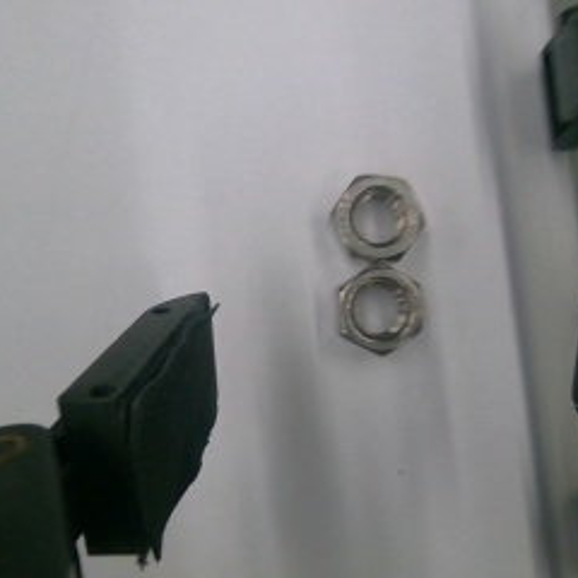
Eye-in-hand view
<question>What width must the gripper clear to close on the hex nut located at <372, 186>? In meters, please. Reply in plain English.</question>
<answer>Side to side, the width of the hex nut located at <372, 186> is about 0.022 m.</answer>
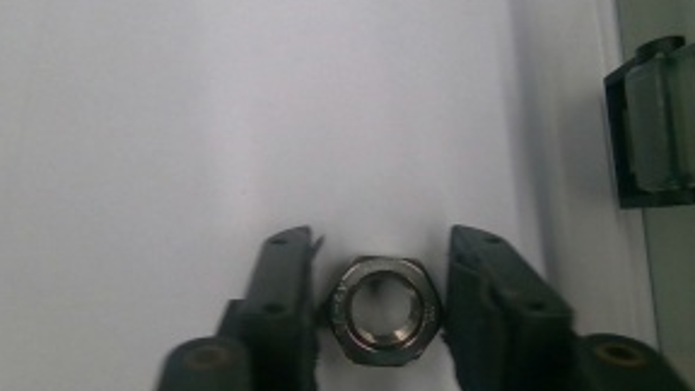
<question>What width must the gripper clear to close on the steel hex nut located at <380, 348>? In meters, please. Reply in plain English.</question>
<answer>Side to side, the width of the steel hex nut located at <380, 348> is about 0.021 m.</answer>
